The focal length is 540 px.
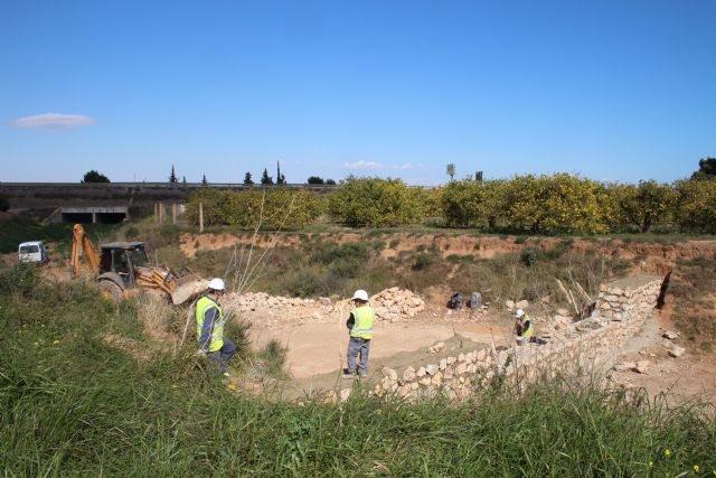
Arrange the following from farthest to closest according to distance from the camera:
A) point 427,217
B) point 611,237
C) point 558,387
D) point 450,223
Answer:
point 427,217, point 450,223, point 611,237, point 558,387

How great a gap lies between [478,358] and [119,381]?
231 inches

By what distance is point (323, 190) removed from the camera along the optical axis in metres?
47.2

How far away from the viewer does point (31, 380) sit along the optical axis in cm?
427

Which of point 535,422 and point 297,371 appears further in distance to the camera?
point 297,371

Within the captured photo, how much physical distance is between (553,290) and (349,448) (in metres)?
15.3

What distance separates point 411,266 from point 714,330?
34.3 ft

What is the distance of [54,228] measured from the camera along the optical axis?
37469 millimetres

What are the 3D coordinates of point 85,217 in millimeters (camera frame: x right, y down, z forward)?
(-22521, -1757, 44906)

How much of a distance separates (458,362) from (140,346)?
4.77 meters

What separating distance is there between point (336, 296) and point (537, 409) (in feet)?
54.5

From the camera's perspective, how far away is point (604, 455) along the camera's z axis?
12.2 feet

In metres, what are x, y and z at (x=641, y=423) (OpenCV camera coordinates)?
(2.12, 1.38, 4.07)

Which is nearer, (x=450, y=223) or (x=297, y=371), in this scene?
(x=297, y=371)

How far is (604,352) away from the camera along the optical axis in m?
12.0

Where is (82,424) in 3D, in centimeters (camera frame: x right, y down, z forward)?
(-202, 136, 398)

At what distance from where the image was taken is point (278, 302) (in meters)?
19.5

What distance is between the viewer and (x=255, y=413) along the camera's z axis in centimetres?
414

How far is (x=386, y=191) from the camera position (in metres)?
28.5

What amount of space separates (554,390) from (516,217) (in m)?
18.9

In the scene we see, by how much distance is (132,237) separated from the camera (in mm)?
28547

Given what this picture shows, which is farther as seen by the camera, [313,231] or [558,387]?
[313,231]

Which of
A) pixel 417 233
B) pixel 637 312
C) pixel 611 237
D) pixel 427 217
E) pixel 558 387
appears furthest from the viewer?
pixel 427 217
